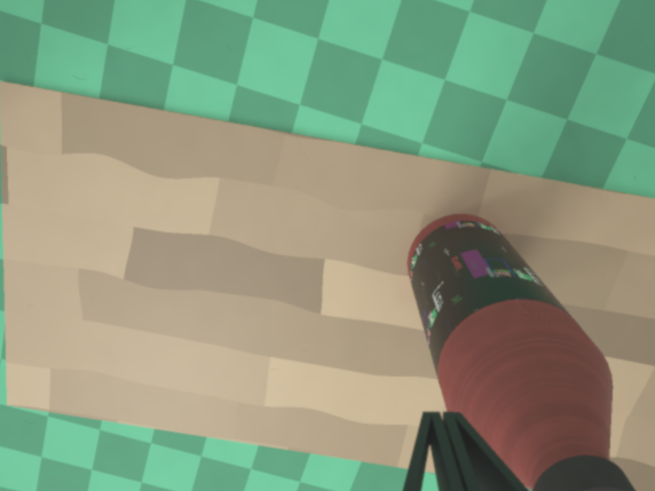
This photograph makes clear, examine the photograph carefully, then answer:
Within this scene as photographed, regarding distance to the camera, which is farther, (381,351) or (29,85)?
(381,351)

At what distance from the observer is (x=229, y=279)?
0.369m

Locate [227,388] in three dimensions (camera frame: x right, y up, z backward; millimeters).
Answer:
(-72, -103, -398)

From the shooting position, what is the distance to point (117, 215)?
0.356 m

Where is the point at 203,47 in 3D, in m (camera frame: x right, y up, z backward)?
(-0.073, 0.117, -0.321)

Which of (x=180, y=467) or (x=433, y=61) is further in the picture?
(x=180, y=467)

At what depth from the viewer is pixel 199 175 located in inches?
13.59

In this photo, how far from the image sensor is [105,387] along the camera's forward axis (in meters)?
0.401

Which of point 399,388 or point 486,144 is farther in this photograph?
point 399,388

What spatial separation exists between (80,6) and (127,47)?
3.3 cm

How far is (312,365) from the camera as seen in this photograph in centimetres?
39.0

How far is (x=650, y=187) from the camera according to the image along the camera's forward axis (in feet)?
1.121

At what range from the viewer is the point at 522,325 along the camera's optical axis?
21.0cm

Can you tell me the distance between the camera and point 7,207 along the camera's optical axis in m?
0.356

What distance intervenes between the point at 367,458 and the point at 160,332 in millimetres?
180

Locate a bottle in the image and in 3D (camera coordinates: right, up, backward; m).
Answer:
(518, 365), at (0.070, -0.044, -0.200)

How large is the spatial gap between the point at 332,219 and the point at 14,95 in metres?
0.207

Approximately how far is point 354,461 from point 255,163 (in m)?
0.239
